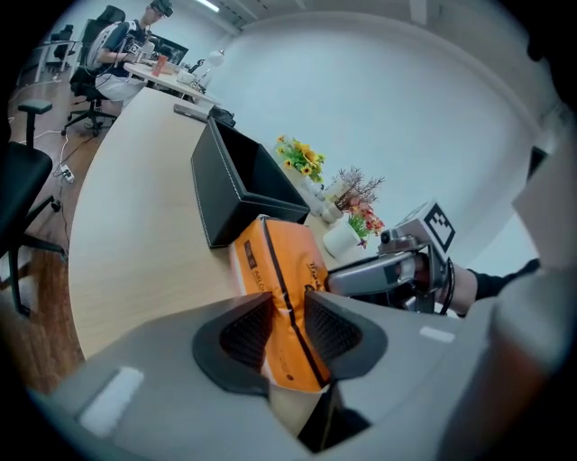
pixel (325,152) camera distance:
97 cm.
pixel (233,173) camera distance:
12 cm.
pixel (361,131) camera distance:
81 cm.
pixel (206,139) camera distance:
18 cm.
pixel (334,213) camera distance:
58 cm.
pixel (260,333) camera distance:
9 cm.
